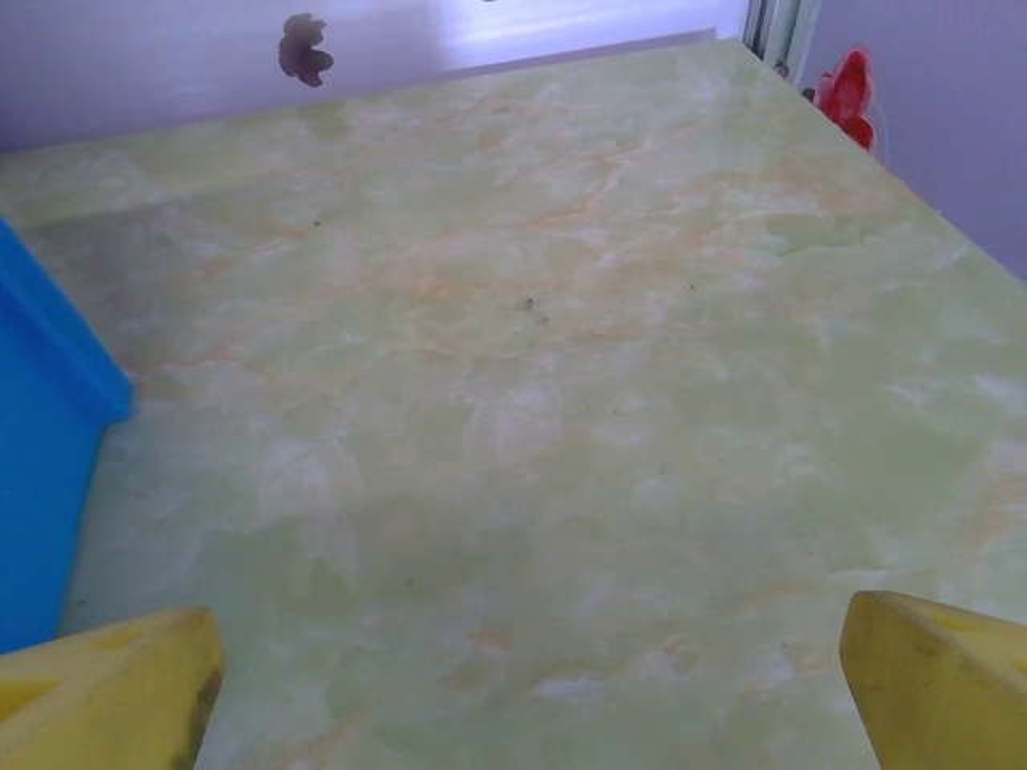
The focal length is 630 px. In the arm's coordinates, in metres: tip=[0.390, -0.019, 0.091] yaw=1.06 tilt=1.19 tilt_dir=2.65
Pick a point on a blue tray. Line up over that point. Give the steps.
Blue tray: at (66, 392)
Spot straight below the gripper: (551, 756)
Gap right in the picture ≈ -0.150 m
Gap up in the picture ≈ 0.100 m
Picture right, in the arm's axes = (cos(yaw), sin(yaw)) = (cos(1.06), sin(1.06)) = (0.489, 0.872)
Picture up, in the arm's axes = (-sin(yaw), cos(yaw)) = (-0.872, 0.489)
Move = gap right × picture right + gap up × picture up = -0.150 × (0.489, 0.872) + 0.100 × (-0.872, 0.489) = (-0.161, -0.082) m
New position = tip + move = (0.390, -0.019) + (-0.161, -0.082) = (0.229, -0.101) m
Distance to move = √((-0.161)² + (-0.082)²) = 0.181 m
Already lined up (within 0.02 m)? 0.181 ≥ 0.02, so no
